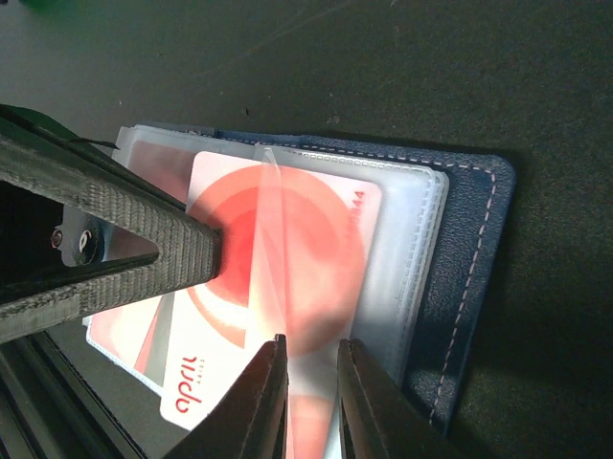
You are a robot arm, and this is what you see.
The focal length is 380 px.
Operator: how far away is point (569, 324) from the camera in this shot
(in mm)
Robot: Roughly 77 millimetres.
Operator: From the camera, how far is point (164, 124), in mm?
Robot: I'd say 166 millimetres.
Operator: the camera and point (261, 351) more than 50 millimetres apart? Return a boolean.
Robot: True
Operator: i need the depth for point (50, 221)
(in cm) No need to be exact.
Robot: Roughly 12 centimetres from the viewpoint.
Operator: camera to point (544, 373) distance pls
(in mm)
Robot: Point (544, 373) sits about 78 millimetres away.
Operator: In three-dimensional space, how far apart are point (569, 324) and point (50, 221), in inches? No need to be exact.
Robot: Around 6 inches.
